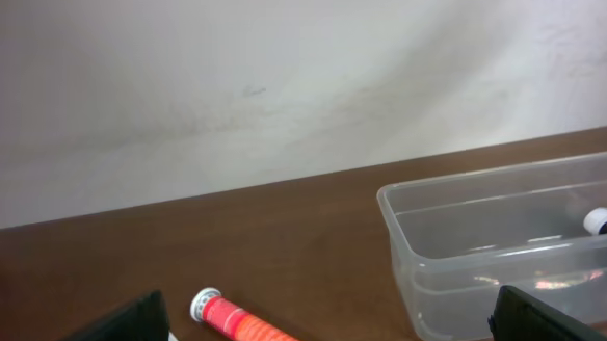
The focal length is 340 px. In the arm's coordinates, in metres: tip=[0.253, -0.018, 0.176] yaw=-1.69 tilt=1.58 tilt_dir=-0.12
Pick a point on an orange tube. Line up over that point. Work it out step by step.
Orange tube: at (254, 332)
Spot straight below the gripper: below the picture
Error right in the picture: about -0.090 m
Error up in the picture: about 0.137 m
Picture right, in the arm's axes = (cos(yaw), sin(yaw)) = (cos(-1.69), sin(-1.69)) = (-0.119, -0.993)
Picture up, in the arm's axes = (-sin(yaw), cos(yaw)) = (0.993, -0.119)
Move = error right * picture right + error up * picture up = -0.090 * (-0.119, -0.993) + 0.137 * (0.993, -0.119) = (0.147, 0.073) m
Goal = tip + move = (0.253, -0.018) + (0.147, 0.073) = (0.400, 0.055) m
Distance to move = sqrt(0.147^2 + 0.073^2) = 0.164 m
Lined up before the move (within 0.02 m)? 0.164 >= 0.02, so no
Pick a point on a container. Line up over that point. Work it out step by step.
Container: at (407, 254)
Spot straight below the gripper: below the picture
Error right in the picture: about 0.044 m
Error up in the picture: about 0.135 m
Picture right, in the arm's axes = (cos(yaw), sin(yaw)) = (cos(-1.69), sin(-1.69)) = (-0.119, -0.993)
Picture up, in the arm's axes = (-sin(yaw), cos(yaw)) = (0.993, -0.119)
Move = error right * picture right + error up * picture up = 0.044 * (-0.119, -0.993) + 0.135 * (0.993, -0.119) = (0.129, -0.060) m
Goal = tip + move = (0.253, -0.018) + (0.129, -0.060) = (0.382, -0.078) m
Distance to move = sqrt(0.129^2 + (-0.060)^2) = 0.142 m
Lined up before the move (within 0.02 m)? 0.142 >= 0.02, so no
